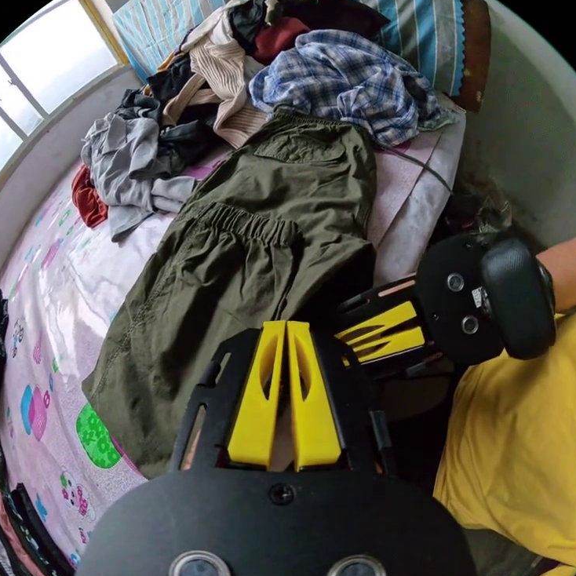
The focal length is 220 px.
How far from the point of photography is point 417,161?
38.5cm

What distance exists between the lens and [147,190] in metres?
0.43

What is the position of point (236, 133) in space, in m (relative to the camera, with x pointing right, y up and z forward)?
(-0.116, 0.383, 0.468)

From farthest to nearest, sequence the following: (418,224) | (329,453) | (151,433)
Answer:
(418,224) → (151,433) → (329,453)

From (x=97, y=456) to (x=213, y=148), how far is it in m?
0.72

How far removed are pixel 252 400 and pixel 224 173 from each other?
44.4 cm

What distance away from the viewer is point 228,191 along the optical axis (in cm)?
36.9

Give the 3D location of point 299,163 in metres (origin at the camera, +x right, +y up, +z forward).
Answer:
(0.022, 0.226, 0.374)

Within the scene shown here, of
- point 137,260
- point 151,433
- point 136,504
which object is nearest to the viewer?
point 136,504

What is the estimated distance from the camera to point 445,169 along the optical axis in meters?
0.38

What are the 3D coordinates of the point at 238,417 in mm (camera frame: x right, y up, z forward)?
(-17, -43, 65)

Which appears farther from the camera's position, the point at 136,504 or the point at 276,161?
the point at 276,161

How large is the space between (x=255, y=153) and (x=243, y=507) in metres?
0.52

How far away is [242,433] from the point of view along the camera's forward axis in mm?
60

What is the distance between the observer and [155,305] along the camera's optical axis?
0.955ft

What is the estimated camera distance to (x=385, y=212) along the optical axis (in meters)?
0.34

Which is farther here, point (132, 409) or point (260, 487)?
point (132, 409)

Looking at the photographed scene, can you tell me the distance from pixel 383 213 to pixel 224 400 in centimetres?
35.6

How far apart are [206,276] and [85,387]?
296 mm

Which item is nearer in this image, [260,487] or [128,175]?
[260,487]

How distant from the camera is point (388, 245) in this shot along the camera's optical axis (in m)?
0.31

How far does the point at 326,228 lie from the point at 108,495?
54.8 centimetres

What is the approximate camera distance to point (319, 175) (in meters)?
0.35
